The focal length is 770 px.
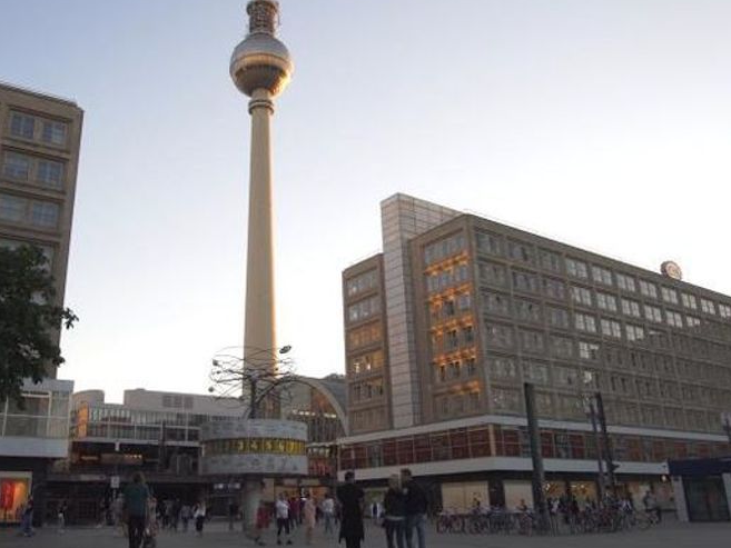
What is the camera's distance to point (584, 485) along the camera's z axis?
236ft

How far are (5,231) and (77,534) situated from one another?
60.8 feet

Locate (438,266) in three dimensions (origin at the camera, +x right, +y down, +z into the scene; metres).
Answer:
(6.91, -0.78, 75.21)

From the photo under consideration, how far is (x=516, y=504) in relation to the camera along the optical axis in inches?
2574

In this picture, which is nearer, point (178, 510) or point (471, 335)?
point (178, 510)

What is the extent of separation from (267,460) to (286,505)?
469cm

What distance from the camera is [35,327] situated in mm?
20260

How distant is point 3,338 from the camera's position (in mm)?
19330

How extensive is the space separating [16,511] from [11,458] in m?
2.72

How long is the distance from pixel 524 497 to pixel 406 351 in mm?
16865

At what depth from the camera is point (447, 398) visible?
71.9m

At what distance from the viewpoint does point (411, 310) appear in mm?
76899

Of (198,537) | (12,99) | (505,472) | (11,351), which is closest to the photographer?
(11,351)

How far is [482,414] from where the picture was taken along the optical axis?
67.1m

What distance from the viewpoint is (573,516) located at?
35.7m

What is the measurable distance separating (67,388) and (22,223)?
9952mm

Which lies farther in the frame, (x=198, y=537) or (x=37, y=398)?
(x=37, y=398)

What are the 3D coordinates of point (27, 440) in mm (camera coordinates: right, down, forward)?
(-17499, 8650, 38794)

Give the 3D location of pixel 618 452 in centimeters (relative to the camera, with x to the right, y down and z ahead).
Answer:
(2346, 1675, 7564)

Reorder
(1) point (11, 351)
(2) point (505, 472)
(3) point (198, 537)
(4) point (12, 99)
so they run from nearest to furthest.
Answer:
(1) point (11, 351)
(3) point (198, 537)
(4) point (12, 99)
(2) point (505, 472)

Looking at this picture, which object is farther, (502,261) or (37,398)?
(502,261)

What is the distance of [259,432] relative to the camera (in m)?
29.5

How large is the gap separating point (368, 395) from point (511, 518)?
145 feet
